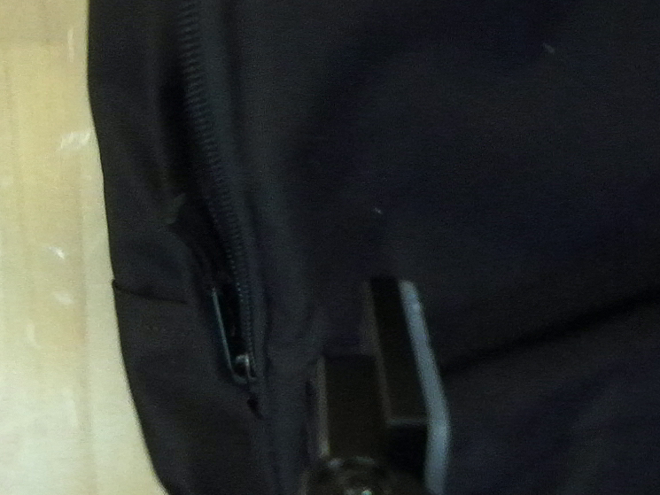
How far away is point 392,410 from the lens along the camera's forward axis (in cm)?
12.4

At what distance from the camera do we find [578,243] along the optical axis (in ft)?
1.086

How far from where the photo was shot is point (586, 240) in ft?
1.087

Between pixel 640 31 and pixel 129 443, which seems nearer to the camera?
pixel 640 31

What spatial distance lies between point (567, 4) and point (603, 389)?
0.143 meters

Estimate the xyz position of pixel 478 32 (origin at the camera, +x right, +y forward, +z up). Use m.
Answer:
(0.045, 0.287, 0.065)

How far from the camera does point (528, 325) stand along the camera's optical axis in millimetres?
336

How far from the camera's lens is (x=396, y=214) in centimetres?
29.8

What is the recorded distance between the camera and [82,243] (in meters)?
0.354

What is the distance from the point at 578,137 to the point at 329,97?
0.094m

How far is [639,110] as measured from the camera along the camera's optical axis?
320 millimetres

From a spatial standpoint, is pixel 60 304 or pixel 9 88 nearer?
pixel 9 88

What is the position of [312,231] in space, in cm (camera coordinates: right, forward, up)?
(-0.6, 28.3, 0.5)

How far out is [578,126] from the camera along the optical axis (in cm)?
31.4

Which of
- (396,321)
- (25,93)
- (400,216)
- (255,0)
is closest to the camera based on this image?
(396,321)

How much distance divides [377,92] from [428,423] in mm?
173

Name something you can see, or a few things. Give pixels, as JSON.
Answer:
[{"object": "zip", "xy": [195, 38]}]
